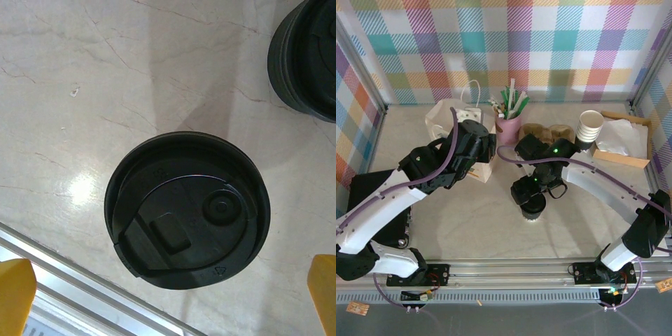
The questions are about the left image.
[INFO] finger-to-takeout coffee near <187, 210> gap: 42 mm
